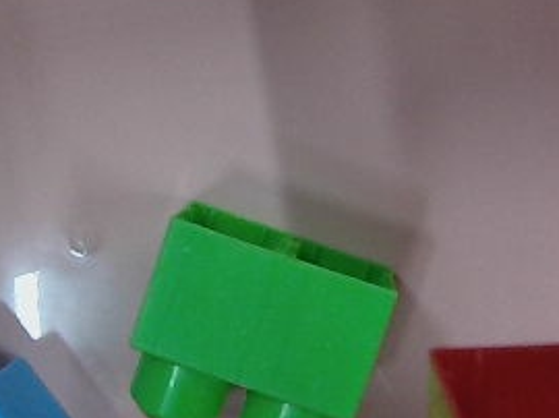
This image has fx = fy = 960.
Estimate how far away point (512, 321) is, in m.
0.284
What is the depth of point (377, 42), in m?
0.282
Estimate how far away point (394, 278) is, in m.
0.284
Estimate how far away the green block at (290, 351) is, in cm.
25.6
